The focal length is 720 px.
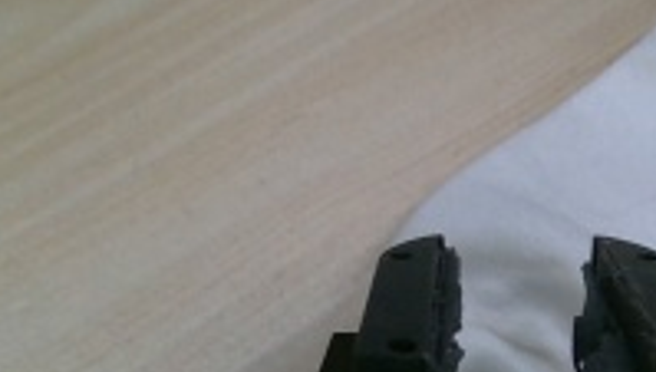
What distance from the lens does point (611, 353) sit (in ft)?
0.26

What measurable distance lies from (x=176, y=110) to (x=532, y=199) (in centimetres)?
7.8

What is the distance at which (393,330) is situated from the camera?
76 mm

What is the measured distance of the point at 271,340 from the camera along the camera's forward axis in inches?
5.18

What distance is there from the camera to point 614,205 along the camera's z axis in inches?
5.76

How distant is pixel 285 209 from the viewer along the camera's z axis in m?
0.15

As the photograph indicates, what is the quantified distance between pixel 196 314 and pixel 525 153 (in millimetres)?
76

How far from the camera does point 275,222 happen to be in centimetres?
14.6

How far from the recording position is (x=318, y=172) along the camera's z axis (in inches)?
6.00

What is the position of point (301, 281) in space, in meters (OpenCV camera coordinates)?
(-0.005, 0.018, 0.138)

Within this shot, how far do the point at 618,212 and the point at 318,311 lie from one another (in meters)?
0.07

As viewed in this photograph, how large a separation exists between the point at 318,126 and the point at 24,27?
69mm

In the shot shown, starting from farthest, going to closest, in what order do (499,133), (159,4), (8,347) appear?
(159,4) → (499,133) → (8,347)

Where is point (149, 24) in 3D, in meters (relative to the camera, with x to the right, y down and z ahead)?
(-0.039, -0.036, 0.176)

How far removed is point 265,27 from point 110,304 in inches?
2.92

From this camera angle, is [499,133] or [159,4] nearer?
[499,133]

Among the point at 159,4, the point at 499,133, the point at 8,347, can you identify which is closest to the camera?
the point at 8,347

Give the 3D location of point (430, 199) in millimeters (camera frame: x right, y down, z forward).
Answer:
(21, 3, 148)

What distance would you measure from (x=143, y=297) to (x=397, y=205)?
51 mm

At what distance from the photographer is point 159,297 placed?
13.7cm

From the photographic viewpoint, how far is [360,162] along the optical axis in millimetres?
154

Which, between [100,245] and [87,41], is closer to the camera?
[100,245]

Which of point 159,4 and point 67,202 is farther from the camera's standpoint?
point 159,4
